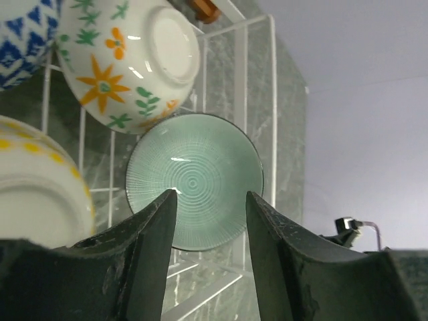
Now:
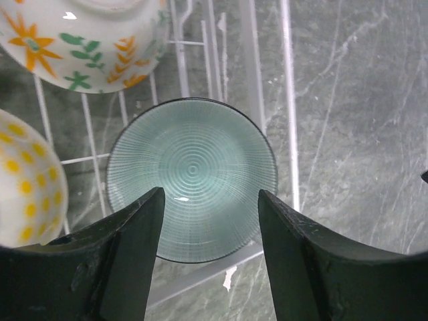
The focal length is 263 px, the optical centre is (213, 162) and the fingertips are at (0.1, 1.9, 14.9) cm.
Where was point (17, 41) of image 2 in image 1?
[88, 80]
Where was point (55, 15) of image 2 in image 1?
[141, 74]
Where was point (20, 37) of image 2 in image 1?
[95, 79]
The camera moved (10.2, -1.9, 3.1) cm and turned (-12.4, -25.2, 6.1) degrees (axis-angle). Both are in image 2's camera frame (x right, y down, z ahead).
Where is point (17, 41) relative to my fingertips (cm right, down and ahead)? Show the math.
Same point in image 1: (88, 80)
Lens distortion: small
Without the rotation = (88, 80) rotated by (12.4, 25.2, -6.1) degrees = (197, 33)
Shift in x = 197 - 17 = 180 px
Pixels from centre = 197 - 213 = -16 px
Depth = (focal length * move right - pixels from centre * move ahead) / shift = (263 * 10.2 - (-16) * 3.1) / 180 = (2682.6 - (-49.6)) / 180 = 2732.2 / 180 = 15.2 cm
Right of the camera ~ -11.5 cm
Down from the camera ~ -7.1 cm
Offset = (right, down, depth) - fingertips = (-11.5, -7.1, 15.2) - (0.1, 1.9, 14.9) = (-11.6, -9.0, 0.3) cm
Between the fingers? no
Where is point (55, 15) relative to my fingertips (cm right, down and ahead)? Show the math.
Same point in image 1: (141, 74)
Lens distortion: small
Without the rotation = (141, 74) rotated by (12.4, 25.2, -6.1) degrees = (245, 11)
Shift in x = 245 - 55 = 190 px
Pixels from centre = 245 - 213 = 32 px
Depth = (focal length * move right - pixels from centre * move ahead) / shift = (263 * 10.2 - 32 * 3.1) / 190 = (2682.6 - 99.2) / 190 = 2583.4 / 190 = 13.6 cm
Right of the camera ~ -8.3 cm
Down from the camera ~ -7.7 cm
Offset = (right, down, depth) - fingertips = (-8.3, -7.7, 13.6) - (0.1, 1.9, 14.9) = (-8.4, -9.6, -1.3) cm
Between the fingers? no
